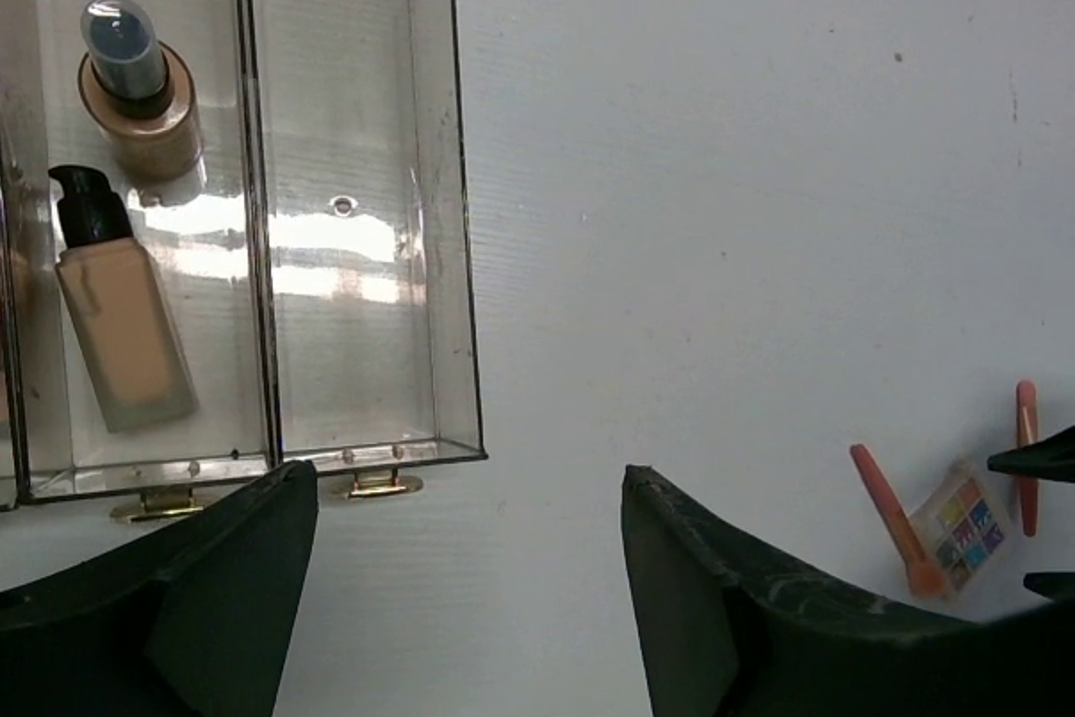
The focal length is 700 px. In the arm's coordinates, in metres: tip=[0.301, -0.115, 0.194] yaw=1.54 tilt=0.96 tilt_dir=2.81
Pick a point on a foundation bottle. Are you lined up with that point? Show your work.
Foundation bottle: pixel (109, 277)
Where the gripper would land if lowered vertically: (327, 442)
Offset right in the picture ≈ -0.085 m
Offset up in the picture ≈ 0.064 m
Picture right, in the arm's axes = (cos(yaw), sin(yaw)) = (cos(1.54), sin(1.54)) = (0.031, 1.000)
Picture up, in the arm's axes = (-sin(yaw), cos(yaw)) = (-1.000, 0.031)
Move = offset right * picture right + offset up * picture up = -0.085 * (0.031, 1.000) + 0.064 * (-1.000, 0.031) = (-0.067, -0.083) m
Goal = tip + move = (0.301, -0.115) + (-0.067, -0.083) = (0.234, -0.198) m
Length of the move = sqrt((-0.067)^2 + (-0.083)^2) = 0.107 m
Lined up (within 0.02 m)? 0.107 >= 0.02, so no
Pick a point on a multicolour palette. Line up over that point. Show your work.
Multicolour palette: pixel (961, 525)
Where the gripper would land if lowered vertically: (327, 442)
Offset right in the picture ≈ 0.412 m
Offset up in the picture ≈ -0.060 m
Picture right, in the arm's axes = (cos(yaw), sin(yaw)) = (cos(1.54), sin(1.54)) = (0.031, 1.000)
Picture up, in the arm's axes = (-sin(yaw), cos(yaw)) = (-1.000, 0.031)
Move = offset right * picture right + offset up * picture up = 0.412 * (0.031, 1.000) + (-0.060) * (-1.000, 0.031) = (0.073, 0.410) m
Goal = tip + move = (0.301, -0.115) + (0.073, 0.410) = (0.374, 0.295) m
Length of the move = sqrt(0.073^2 + 0.410^2) = 0.416 m
Lined up already (within 0.02 m)? 0.416 >= 0.02, so no
